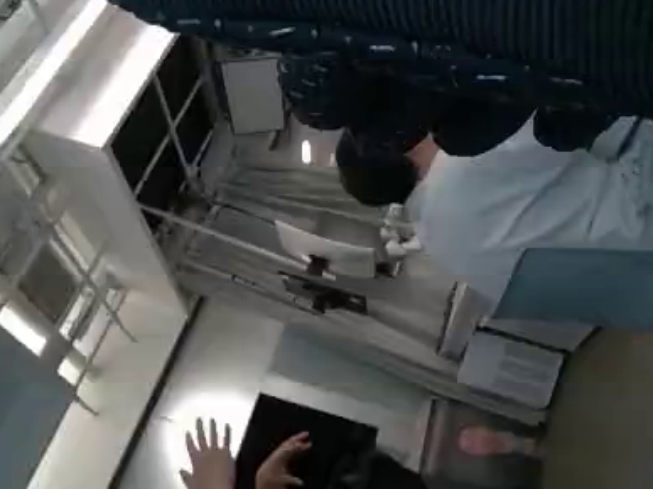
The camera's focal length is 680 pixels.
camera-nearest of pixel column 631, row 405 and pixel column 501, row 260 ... pixel column 501, row 260
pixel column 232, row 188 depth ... 507 cm
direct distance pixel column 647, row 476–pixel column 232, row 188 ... 348 cm
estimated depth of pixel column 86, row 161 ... 309 cm
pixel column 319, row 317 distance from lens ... 434 cm
